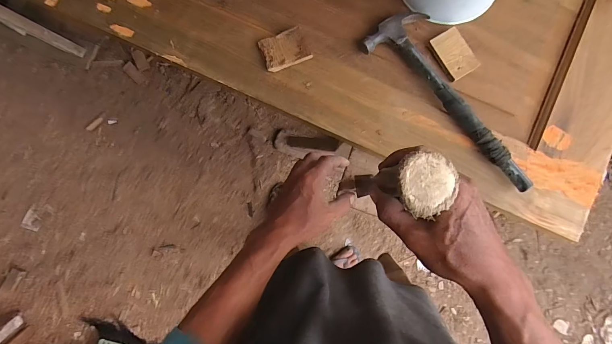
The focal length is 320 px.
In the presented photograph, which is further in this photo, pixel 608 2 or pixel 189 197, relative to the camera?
pixel 189 197

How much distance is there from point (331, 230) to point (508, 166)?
811mm

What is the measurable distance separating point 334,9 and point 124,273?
1224 mm

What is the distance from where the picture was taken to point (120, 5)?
54.4 cm

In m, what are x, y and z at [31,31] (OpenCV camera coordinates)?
(-1.081, -0.555, 1.273)

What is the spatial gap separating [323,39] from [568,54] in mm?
403

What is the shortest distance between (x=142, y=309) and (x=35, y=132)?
84.6cm

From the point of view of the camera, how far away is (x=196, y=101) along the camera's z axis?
4.296ft

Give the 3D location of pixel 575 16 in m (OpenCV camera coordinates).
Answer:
(0.451, -0.260, 0.541)

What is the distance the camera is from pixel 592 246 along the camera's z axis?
1.384m

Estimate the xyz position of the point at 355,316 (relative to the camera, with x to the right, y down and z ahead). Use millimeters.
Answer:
(56, 162, 362)

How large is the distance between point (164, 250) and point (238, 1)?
1.030 metres

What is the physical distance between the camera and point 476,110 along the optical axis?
0.537m

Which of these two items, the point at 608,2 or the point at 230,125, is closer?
the point at 608,2

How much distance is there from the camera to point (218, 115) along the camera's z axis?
51.52 inches

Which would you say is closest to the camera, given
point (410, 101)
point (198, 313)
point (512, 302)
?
point (512, 302)

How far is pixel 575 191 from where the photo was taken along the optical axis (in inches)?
19.69

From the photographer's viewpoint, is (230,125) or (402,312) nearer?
(402,312)

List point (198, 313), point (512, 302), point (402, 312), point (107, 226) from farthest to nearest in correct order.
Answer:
point (107, 226)
point (402, 312)
point (198, 313)
point (512, 302)

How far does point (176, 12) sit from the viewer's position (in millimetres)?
543

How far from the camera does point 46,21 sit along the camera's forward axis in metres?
1.254

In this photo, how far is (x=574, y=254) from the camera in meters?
1.304

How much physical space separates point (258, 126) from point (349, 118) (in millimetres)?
840
